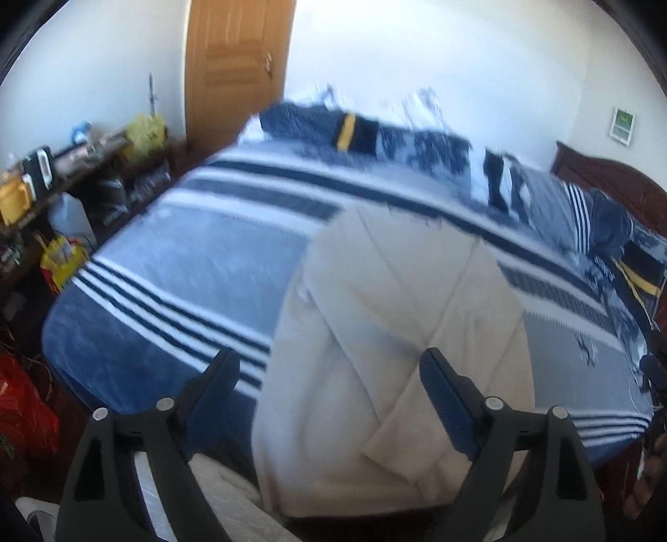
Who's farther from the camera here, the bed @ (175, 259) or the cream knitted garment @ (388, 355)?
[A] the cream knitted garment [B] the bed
B
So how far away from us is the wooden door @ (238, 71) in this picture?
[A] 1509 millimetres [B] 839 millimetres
A
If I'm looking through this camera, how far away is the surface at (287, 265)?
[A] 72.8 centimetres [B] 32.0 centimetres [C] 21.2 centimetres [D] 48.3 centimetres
D
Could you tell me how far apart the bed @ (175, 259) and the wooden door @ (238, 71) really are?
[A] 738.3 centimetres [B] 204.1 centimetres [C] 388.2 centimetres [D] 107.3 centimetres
B
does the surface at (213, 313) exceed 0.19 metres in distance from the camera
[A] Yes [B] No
A
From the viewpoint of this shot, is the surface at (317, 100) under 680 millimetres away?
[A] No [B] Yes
A
